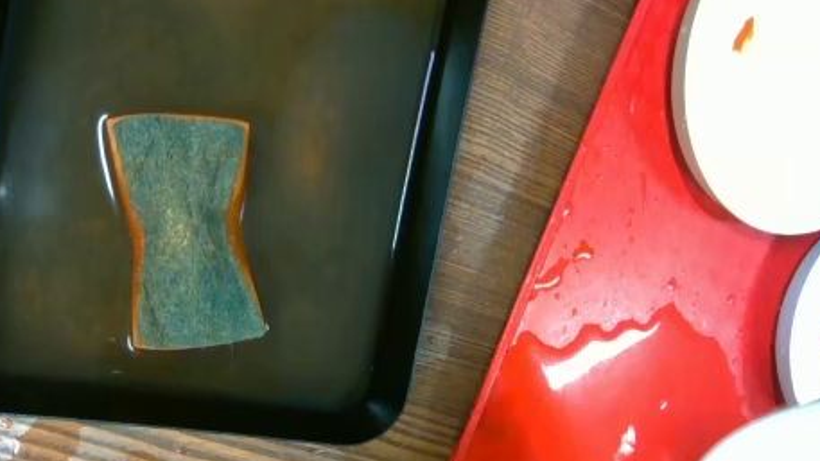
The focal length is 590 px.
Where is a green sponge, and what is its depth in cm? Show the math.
Location: (176, 153)
Edges: (177, 115), (198, 347)
Span in the image = sqrt((198 - 177)**2 + (347 - 115)**2) = 233 px
Real span ~ 9.0 cm
Distance from the camera = focal length * real span / span in the image = 590 * 9.0 / 233 = 22.8 cm
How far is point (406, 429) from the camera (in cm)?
30.1
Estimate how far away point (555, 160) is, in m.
0.305
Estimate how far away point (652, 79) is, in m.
0.312
